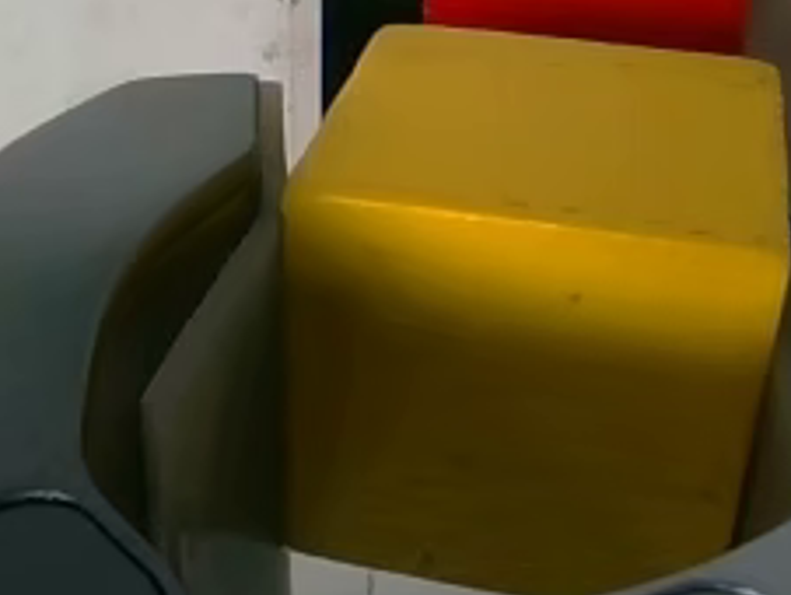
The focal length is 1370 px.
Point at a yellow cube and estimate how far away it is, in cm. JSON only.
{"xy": [540, 246], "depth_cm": 10.6}
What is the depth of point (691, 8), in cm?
16.5
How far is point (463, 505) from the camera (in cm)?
12.0
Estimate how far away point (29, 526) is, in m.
0.08
